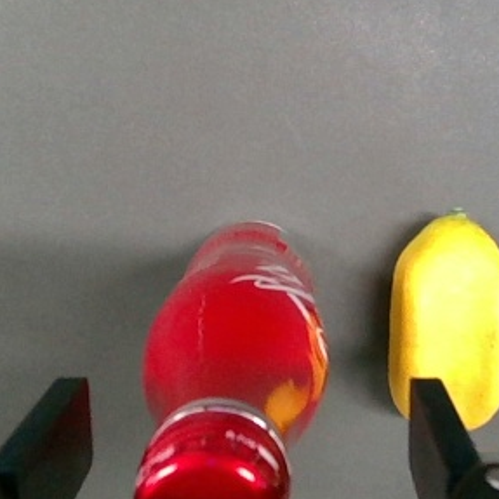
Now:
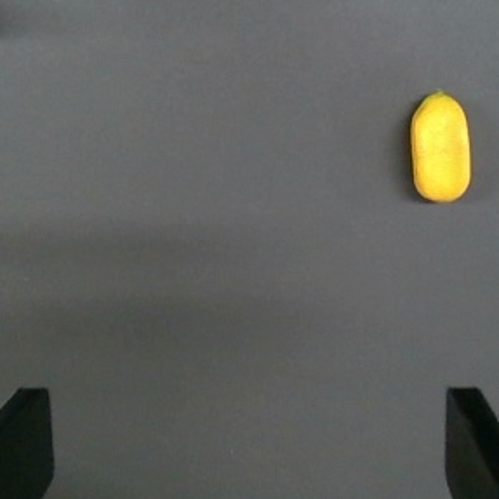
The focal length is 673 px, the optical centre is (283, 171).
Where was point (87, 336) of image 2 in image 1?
out of view
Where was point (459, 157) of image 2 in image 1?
[490, 353]
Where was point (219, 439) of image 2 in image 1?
out of view
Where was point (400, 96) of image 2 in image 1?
[381, 211]
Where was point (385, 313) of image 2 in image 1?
out of view
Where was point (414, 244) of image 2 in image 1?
[374, 494]
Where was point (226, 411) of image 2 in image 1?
out of view
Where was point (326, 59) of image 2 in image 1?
[249, 123]
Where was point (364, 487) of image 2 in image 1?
out of view
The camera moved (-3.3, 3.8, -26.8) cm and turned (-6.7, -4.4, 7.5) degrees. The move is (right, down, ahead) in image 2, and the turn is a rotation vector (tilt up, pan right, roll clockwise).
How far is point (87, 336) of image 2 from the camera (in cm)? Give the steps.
Match in image 1: out of view, so can't triangulate
Estimated depth ≈ 60.5 cm
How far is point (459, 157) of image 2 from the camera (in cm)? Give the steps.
Match in image 1: (490, 353)
Lens distortion: small
Corrected for the turn = (490, 353) rotated by (6.7, 4.4, -7.5) degrees = (560, 243)
Disparity in x = 560 − 459 = 101 px
Pixels from centre = 560 − 283 = 277 px
Depth = (focal length × move right − pixels from centre × move ahead) ÷ disparity = (673 × (-3.3) − 277 × (-26.8)) ÷ 101 = (-2220.9 − (-7423.6)) ÷ 101 = 5202.7 ÷ 101 = 51.5 cm
